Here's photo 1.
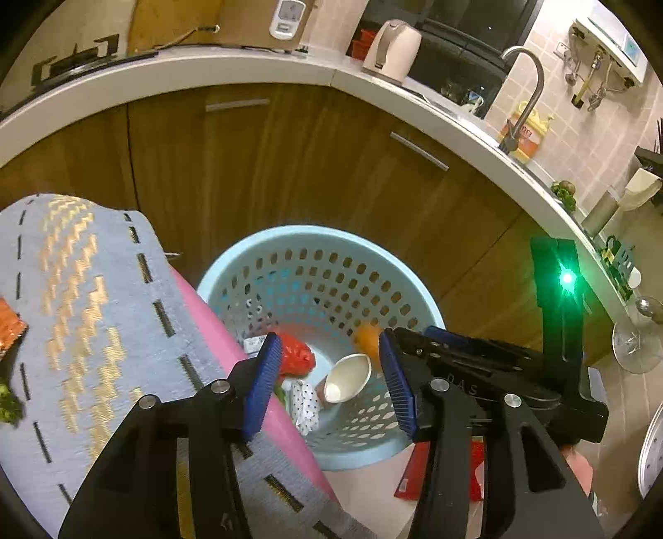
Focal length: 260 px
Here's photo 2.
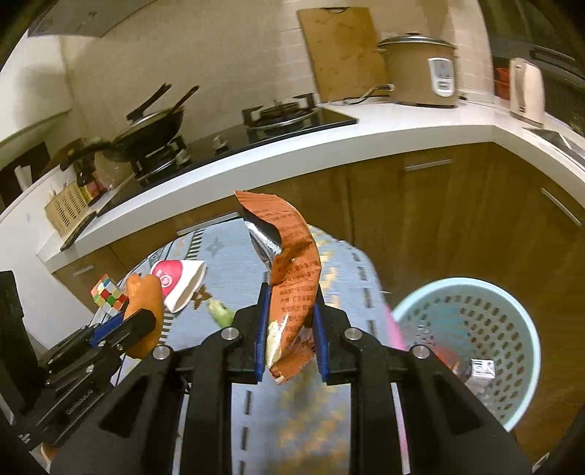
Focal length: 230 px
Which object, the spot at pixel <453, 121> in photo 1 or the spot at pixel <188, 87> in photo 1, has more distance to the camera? spot at pixel <453, 121> in photo 1
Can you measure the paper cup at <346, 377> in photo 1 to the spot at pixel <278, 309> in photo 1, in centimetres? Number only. 14.8
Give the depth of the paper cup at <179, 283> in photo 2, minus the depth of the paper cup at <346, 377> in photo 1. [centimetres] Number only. -4.8
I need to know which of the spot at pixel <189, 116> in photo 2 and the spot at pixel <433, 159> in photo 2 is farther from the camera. spot at pixel <189, 116> in photo 2
